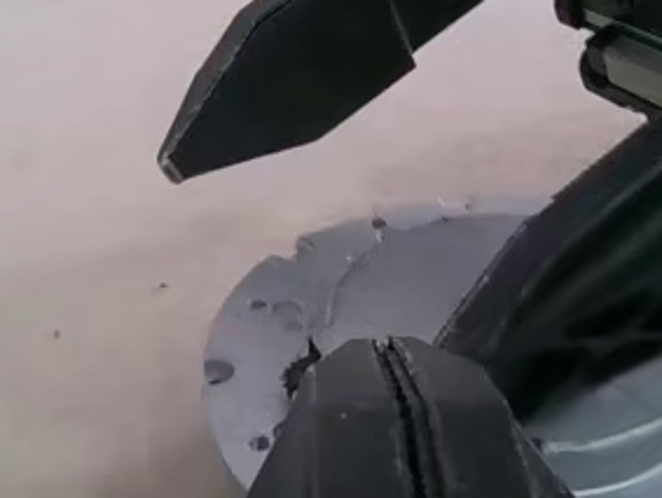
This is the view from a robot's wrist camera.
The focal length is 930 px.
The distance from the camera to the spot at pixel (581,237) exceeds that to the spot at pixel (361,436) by 35 mm.
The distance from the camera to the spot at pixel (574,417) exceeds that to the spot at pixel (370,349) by 32 mm.
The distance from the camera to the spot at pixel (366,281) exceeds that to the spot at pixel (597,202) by 43 mm.
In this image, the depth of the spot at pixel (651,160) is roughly 111 mm.
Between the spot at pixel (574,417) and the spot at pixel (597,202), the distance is 32 mm.
